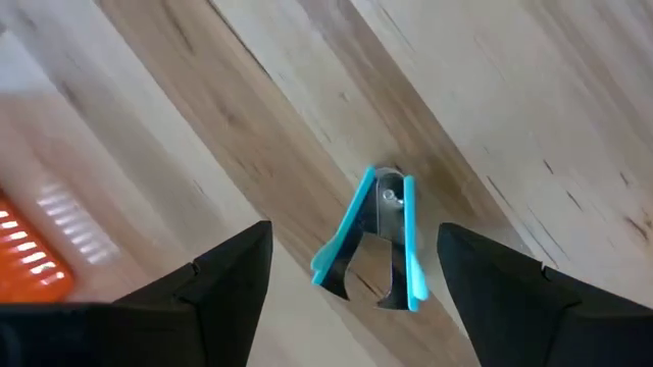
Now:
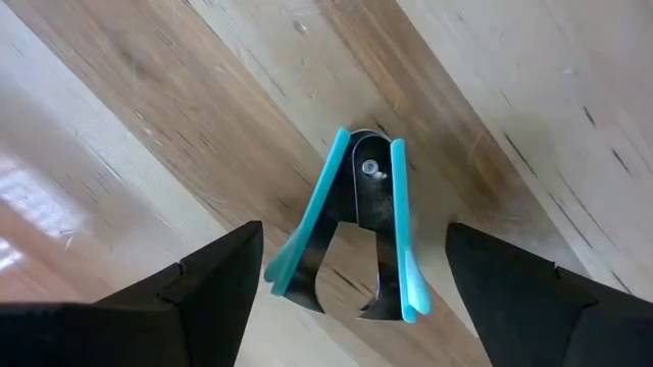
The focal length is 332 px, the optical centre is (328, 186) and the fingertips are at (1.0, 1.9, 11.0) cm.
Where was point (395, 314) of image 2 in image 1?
[403, 305]
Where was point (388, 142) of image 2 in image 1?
[402, 177]
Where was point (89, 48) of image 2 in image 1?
[198, 103]
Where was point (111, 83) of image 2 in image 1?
[210, 128]
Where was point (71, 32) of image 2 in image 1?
[190, 93]
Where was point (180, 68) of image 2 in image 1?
[259, 120]
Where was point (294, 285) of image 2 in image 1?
[328, 277]
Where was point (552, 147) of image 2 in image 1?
[523, 189]
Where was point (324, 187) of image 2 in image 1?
[355, 207]
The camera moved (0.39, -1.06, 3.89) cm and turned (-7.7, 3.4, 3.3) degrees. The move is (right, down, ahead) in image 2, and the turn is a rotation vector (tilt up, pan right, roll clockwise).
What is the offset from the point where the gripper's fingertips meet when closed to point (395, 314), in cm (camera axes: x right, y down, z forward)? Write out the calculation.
In image 1: (403, 305)
Lens distortion: small
Without the rotation = (403, 305) rotated by (7.7, -3.4, -3.3) degrees = (385, 252)
Shift in y = 252 − 314 = -62 px
Pixels from centre = 252 − 186 = 66 px
Depth = (focal length × move down − pixels from centre × move ahead) ÷ shift = (332 × (-1.06) − 66 × 3.89) ÷ (-62) = (-351.92 − 256.74) ÷ (-62) = -608.66 ÷ (-62) = 9.8 cm
Right of the camera = (x − centre x) × depth ÷ focal length = (395 − 328) × 9.8 ÷ 332 = 2.0 cm
Down from the camera = (y − centre y) × depth ÷ focal length = (314 − 186) × 9.8 ÷ 332 = 3.8 cm
Offset = (right, down, depth) − fingertips = (2.0, 3.8, 9.8) − (1.0, 1.9, 11.0) = (1.0, 1.9, -1.2) cm
Between the fingers? maybe
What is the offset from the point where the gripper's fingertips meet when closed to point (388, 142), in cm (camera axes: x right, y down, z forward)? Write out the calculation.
In image 1: (402, 177)
Lens distortion: small, but the point shifts too little to triangulate reliably
Depth ≈ 9.2 cm
Right of the camera = (x − centre x) × depth ÷ focal length = (388 − 328) × 9.2 ÷ 332 = 1.7 cm
Down from the camera = (y − centre y) × depth ÷ focal length = (142 − 186) × 9.2 ÷ 332 = -1.2 cm
Offset = (right, down, depth) − fingertips = (1.7, -1.2, 9.2) − (1.0, 1.9, 11.0) = (0.7, -3.1, -1.8) cm
Between the fingers? no
